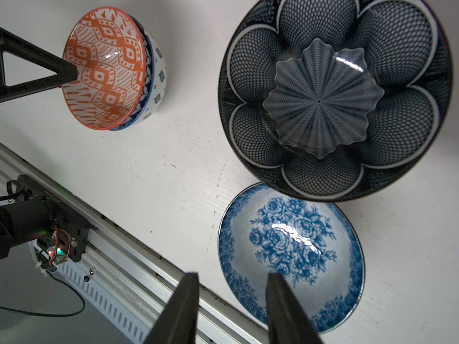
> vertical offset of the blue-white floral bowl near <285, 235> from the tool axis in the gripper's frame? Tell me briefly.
Move 0.086 metres down.
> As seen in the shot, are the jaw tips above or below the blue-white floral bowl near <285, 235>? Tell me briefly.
The jaw tips appear below the blue-white floral bowl near <285, 235> in the shot.
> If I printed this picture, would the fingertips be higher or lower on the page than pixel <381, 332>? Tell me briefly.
In the picture, the fingertips appear higher than pixel <381, 332>.
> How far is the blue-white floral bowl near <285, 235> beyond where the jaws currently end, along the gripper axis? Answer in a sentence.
The axial distance from the jaws to the blue-white floral bowl near <285, 235> is 0.113 metres.
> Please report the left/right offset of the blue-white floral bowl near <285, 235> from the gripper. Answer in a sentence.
Measured left/right from the fingertips, the blue-white floral bowl near <285, 235> sits 0.057 metres to the right.
